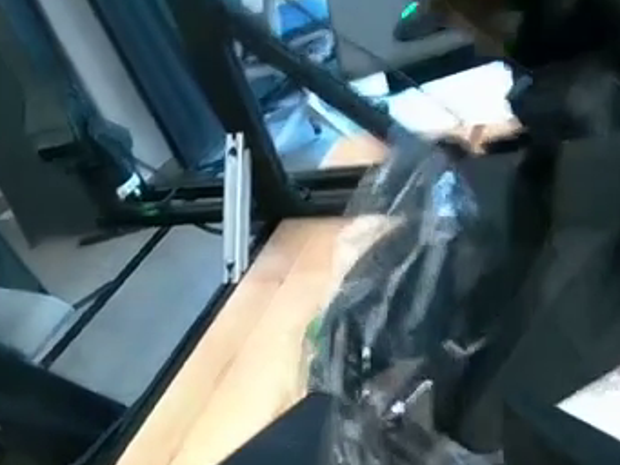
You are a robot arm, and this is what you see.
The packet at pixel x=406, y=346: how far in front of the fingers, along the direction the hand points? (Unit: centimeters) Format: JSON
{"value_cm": 3.9}
